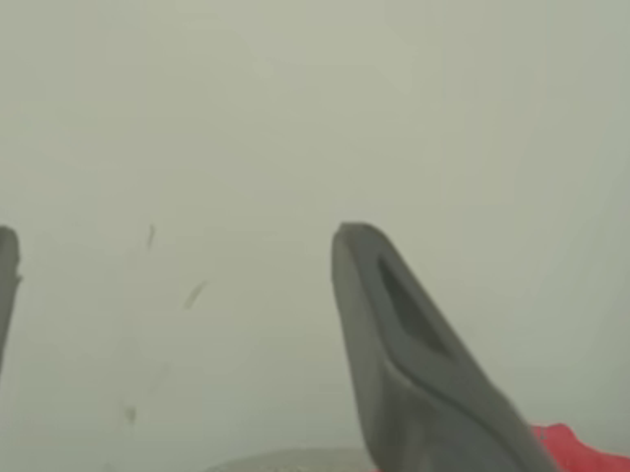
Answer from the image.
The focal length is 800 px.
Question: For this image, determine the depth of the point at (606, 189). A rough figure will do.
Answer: Around 512 mm.

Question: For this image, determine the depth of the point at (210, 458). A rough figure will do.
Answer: Around 528 mm.

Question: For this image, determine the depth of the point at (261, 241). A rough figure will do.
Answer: Around 485 mm.

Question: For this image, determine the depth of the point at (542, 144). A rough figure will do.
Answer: Around 495 mm.

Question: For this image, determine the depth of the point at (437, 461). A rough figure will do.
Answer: Around 80 mm.

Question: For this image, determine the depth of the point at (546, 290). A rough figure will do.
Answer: Around 528 mm.

